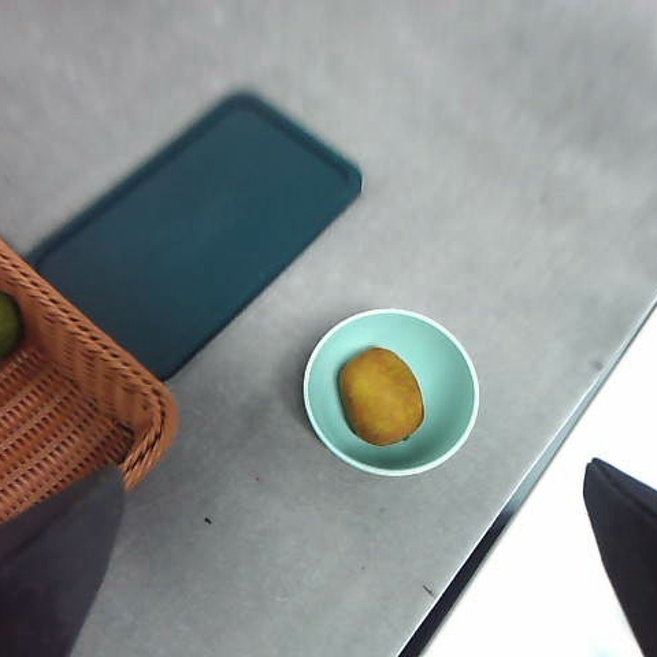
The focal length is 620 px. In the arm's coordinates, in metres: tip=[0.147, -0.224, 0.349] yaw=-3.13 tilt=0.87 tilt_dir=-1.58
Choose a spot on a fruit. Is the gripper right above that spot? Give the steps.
Fruit: at (381, 396)
Where the gripper would land: (349, 620)
Gap right in the image ≈ 0.023 m
Gap up in the image ≈ 0.139 m
Image right, in the arm's axes = (cos(yaw), sin(yaw)) = (cos(-3.13), sin(-3.13)) = (-1.000, -0.012)
Image up, in the arm's axes = (-sin(yaw), cos(yaw)) = (0.012, -1.000)
Move = gap right * image right + gap up * image up = 0.023 * (-1.000, -0.012) + 0.139 * (0.012, -1.000) = (-0.021, -0.139) m
New position = tip + move = (0.147, -0.224) + (-0.021, -0.139) = (0.126, -0.363) m
Length of the move = sqrt((-0.021)^2 + (-0.139)^2) = 0.141 m
Lined up (within 0.02 m)? 0.141 >= 0.02, so no
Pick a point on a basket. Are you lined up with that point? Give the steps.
Basket: at (70, 407)
Where the gripper would land: (349, 620)
Gap right in the image ≈ -0.202 m
Gap up in the image ≈ 0.140 m
Image right, in the arm's axes = (cos(yaw), sin(yaw)) = (cos(-3.13), sin(-3.13)) = (-1.000, -0.012)
Image up, in the arm's axes = (-sin(yaw), cos(yaw)) = (0.012, -1.000)
Move = gap right * image right + gap up * image up = -0.202 * (-1.000, -0.012) + 0.140 * (0.012, -1.000) = (0.204, -0.138) m
New position = tip + move = (0.147, -0.224) + (0.204, -0.138) = (0.351, -0.362) m
Length of the move = sqrt(0.204^2 + (-0.138)^2) = 0.246 m
Lined up (within 0.02 m)? 0.246 >= 0.02, so no
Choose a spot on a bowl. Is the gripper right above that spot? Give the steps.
Bowl: at (435, 356)
Where the gripper would land: (349, 620)
Gap right in the image ≈ 0.064 m
Gap up in the image ≈ 0.174 m
Image right, in the arm's axes = (cos(yaw), sin(yaw)) = (cos(-3.13), sin(-3.13)) = (-1.000, -0.012)
Image up, in the arm's axes = (-sin(yaw), cos(yaw)) = (0.012, -1.000)
Move = gap right * image right + gap up * image up = 0.064 * (-1.000, -0.012) + 0.174 * (0.012, -1.000) = (-0.062, -0.175) m
New position = tip + move = (0.147, -0.224) + (-0.062, -0.175) = (0.085, -0.399) m
Length of the move = sqrt((-0.062)^2 + (-0.175)^2) = 0.186 m
Lined up (within 0.02 m)? 0.186 >= 0.02, so no
